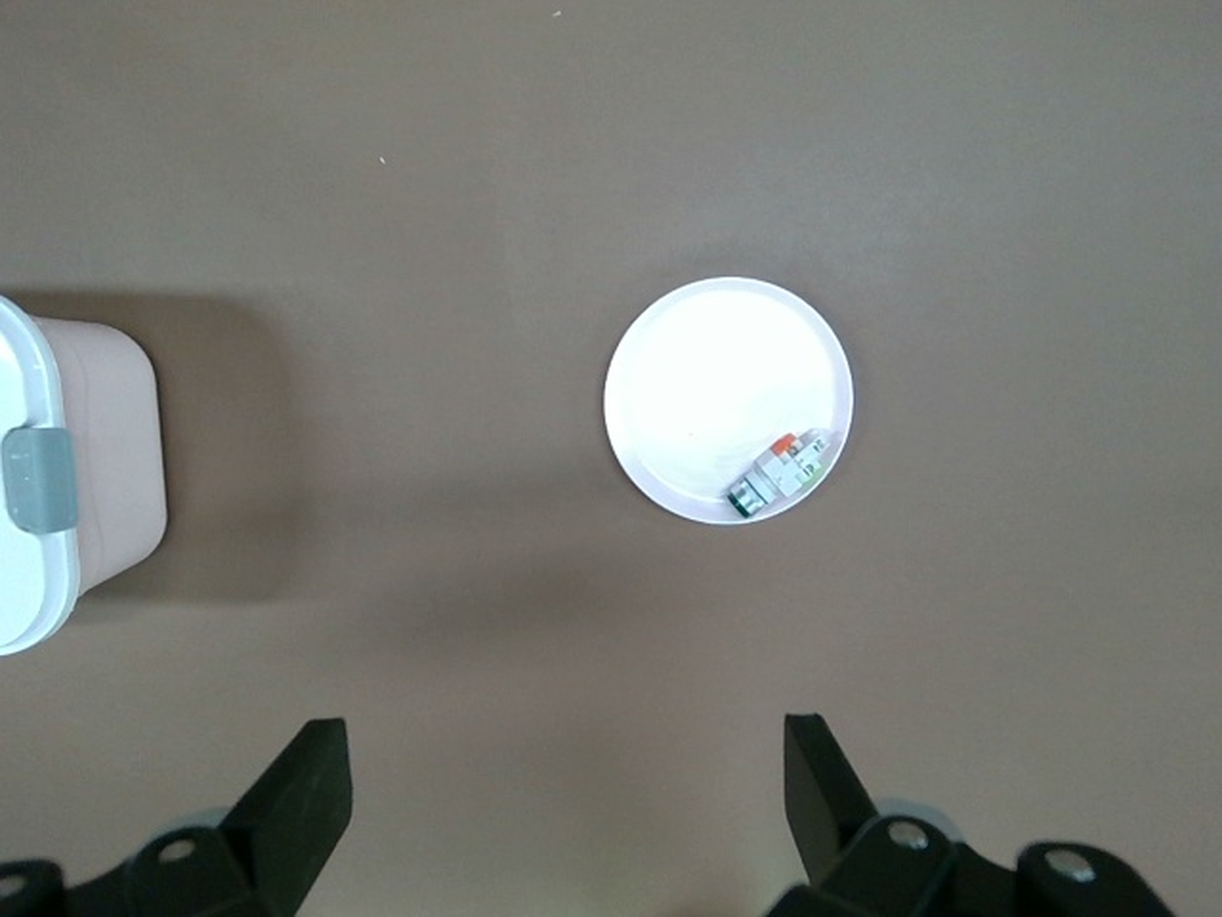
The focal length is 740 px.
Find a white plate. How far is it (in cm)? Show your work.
Location: (728, 367)
Edge pixels: (653, 500), (803, 300)
Span in pixels = √((803 - 653)² + (500 - 300)²) = 250 px
Physical span ≈ 18.6 cm
Distance = focal length × physical span / span in pixels = 740 × 18.6 / 250 = 55.1 cm
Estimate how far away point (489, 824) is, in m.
0.635
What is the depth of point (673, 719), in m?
0.610
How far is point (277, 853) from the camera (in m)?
0.118
